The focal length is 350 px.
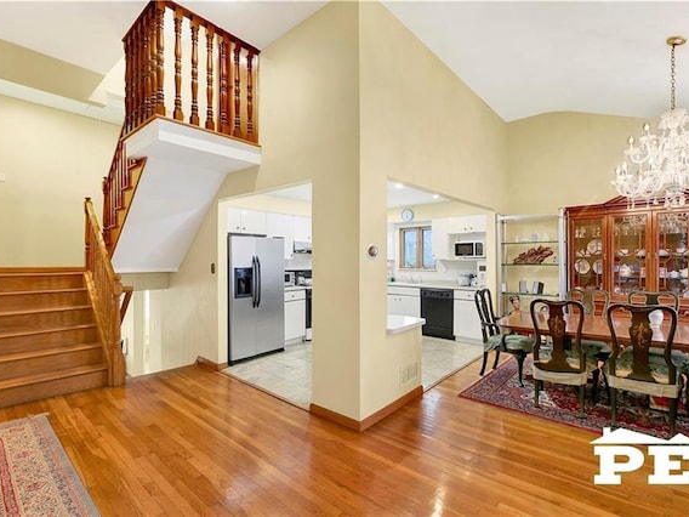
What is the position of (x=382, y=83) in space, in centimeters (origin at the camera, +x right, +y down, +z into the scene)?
(35, -157, 315)

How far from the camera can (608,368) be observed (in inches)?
117

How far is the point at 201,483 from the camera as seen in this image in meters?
2.28

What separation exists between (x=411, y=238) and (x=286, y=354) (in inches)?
149

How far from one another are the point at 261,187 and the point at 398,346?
2203 mm

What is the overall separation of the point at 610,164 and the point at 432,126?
304 centimetres

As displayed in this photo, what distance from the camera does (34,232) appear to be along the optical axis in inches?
219

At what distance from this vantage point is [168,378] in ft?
14.0

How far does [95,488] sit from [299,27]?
4.08 meters

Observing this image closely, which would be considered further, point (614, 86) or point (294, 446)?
point (614, 86)

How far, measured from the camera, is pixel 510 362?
4.66 meters

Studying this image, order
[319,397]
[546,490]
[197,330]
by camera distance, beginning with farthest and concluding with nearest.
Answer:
[197,330] → [319,397] → [546,490]

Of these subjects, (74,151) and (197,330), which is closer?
(197,330)

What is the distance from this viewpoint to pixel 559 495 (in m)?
2.08

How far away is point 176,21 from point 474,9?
8.66 ft

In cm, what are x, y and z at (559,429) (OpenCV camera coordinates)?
(180, 142, 288)

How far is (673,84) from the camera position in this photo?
3.60 meters

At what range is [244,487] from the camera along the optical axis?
7.36ft

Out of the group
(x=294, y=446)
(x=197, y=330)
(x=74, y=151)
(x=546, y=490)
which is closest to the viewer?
(x=546, y=490)

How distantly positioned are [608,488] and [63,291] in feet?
18.9

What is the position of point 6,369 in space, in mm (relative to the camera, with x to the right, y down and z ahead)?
(-3382, 1113, 3631)

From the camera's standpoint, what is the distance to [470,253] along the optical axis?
250 inches

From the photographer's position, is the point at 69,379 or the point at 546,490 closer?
the point at 546,490
